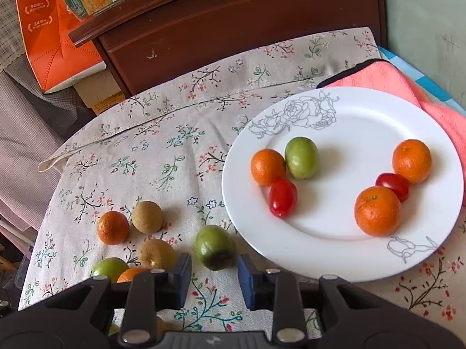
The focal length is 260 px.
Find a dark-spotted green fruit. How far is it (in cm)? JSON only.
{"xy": [215, 247], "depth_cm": 15.2}
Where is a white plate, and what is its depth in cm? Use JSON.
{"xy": [350, 253], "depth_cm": 14.3}
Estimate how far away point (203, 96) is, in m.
0.34
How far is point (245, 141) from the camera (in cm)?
24.0
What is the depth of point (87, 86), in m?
0.47
